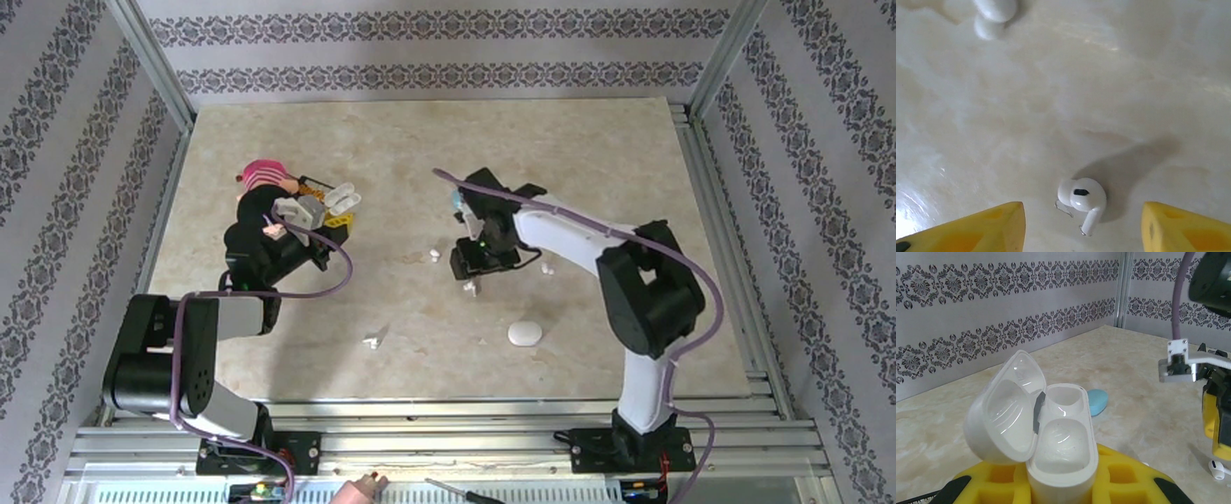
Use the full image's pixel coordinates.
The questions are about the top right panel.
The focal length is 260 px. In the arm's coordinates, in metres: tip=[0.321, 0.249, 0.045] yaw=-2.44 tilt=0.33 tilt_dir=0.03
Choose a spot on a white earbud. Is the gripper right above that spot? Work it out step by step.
White earbud: pixel (1082, 198)
Going straight down, the gripper lands at: (1101, 172)
Error right in the picture ≈ -0.008 m
Error up in the picture ≈ -0.012 m
Picture right, in the arm's axes = (cos(yaw), sin(yaw)) = (cos(-2.44), sin(-2.44)) = (-0.764, -0.645)
Picture up, in the arm's axes = (-sin(yaw), cos(yaw)) = (0.645, -0.764)
Move = error right * picture right + error up * picture up = -0.008 * (-0.764, -0.645) + (-0.012) * (0.645, -0.764) = (-0.002, 0.014) m
Target = tip + move = (0.321, 0.249) + (-0.002, 0.014) = (0.319, 0.263) m
Length of the move = sqrt((-0.002)^2 + 0.014^2) = 0.014 m
Lined up (within 0.02 m)? 0.014 < 0.02, so yes
